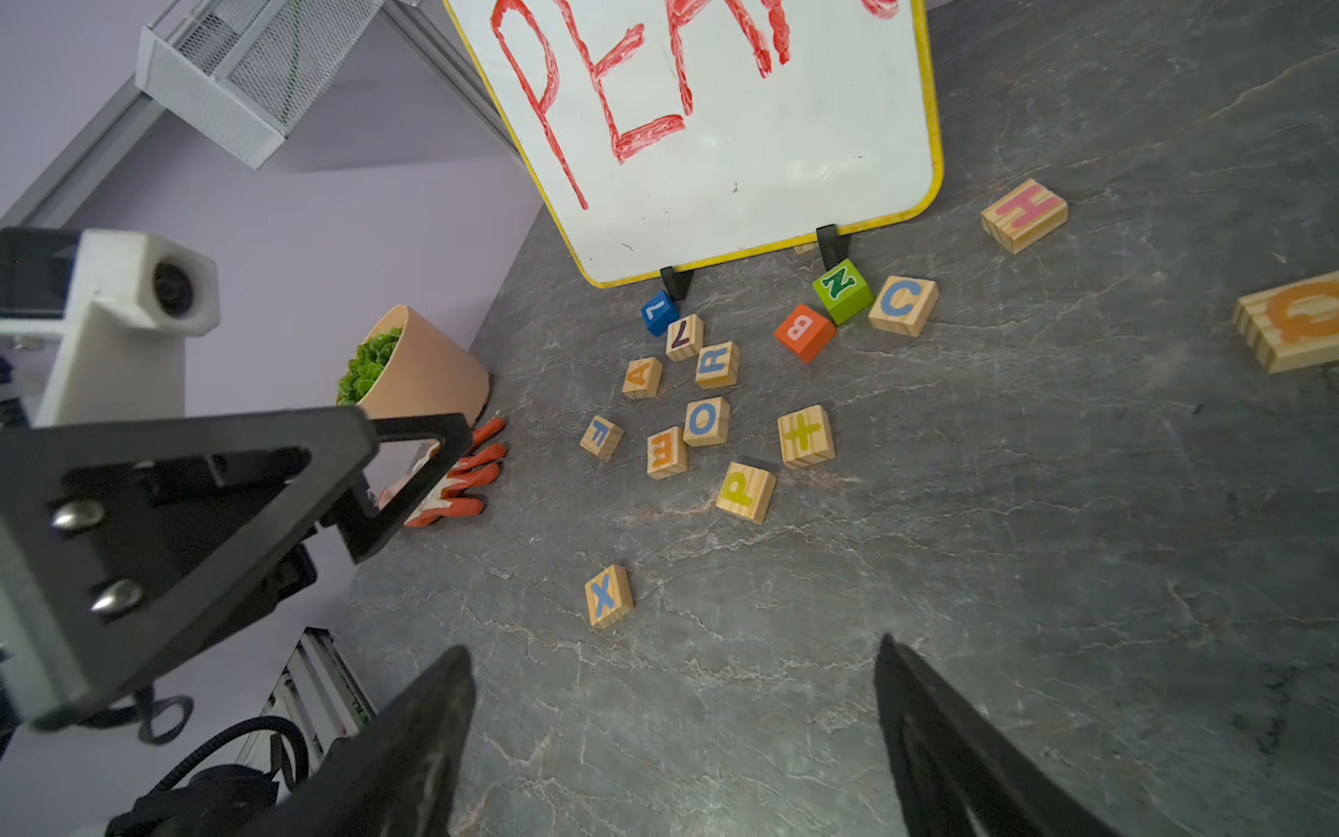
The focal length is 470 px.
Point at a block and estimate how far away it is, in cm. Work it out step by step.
Position in the image: (1029, 210)
Edge pixels: (1010, 193), (1040, 237)
Apparent size = √((1040 - 1010)² + (237 - 193)²) = 53 px
Real size ≈ 3.0 cm
Depth = focal length · real size / apparent size = 470 · 3.0 / 53 = 26.6 cm
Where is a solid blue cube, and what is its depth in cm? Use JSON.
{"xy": [657, 312], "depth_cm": 42.4}
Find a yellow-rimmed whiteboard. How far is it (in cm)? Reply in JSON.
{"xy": [713, 126], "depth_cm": 34.0}
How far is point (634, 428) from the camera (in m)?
0.404
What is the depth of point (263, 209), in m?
0.554
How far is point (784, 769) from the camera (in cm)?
23.6
